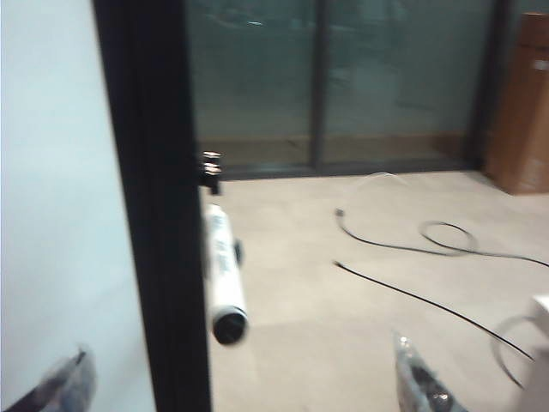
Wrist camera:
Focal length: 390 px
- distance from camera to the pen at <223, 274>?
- 19.2 centimetres
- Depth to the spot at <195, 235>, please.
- 19.4 centimetres
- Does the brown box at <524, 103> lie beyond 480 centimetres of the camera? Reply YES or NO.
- NO
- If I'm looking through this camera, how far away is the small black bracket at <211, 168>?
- 19.2 centimetres
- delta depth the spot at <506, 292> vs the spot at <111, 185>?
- 133.0 centimetres
